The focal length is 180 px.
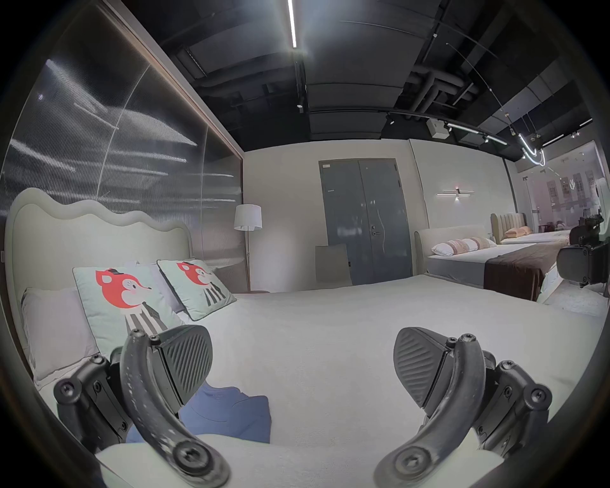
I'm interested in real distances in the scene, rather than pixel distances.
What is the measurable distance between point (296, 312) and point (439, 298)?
711 mm

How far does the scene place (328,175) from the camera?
291.4 cm

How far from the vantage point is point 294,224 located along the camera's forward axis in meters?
2.892

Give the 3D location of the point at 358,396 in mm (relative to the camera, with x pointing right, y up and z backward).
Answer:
(105, -300, -261)

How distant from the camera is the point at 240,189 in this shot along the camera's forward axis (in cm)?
291.0

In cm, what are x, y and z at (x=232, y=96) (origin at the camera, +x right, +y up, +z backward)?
(-134.5, 271.6, -241.0)

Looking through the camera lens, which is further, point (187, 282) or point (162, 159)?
point (162, 159)

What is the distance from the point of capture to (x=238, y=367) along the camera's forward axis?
0.393 meters

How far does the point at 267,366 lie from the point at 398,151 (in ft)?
12.285

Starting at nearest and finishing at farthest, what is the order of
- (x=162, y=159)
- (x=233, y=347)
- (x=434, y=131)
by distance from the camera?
(x=233, y=347)
(x=162, y=159)
(x=434, y=131)

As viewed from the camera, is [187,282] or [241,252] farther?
[241,252]

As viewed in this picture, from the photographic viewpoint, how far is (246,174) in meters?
2.990

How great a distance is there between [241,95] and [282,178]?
1859 mm

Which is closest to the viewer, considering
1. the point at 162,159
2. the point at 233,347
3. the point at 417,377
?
the point at 417,377

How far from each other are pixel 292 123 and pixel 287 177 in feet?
3.859

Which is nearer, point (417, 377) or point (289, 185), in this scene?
point (417, 377)

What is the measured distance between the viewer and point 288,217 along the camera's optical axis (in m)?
2.902

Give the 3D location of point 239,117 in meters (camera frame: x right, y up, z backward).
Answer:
(-1.405, 2.678, -3.043)

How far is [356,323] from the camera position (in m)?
0.631

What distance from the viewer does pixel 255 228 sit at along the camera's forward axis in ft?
7.734

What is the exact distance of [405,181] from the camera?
2.846 m

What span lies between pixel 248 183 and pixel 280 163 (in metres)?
0.654

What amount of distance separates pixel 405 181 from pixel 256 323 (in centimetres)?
330.0
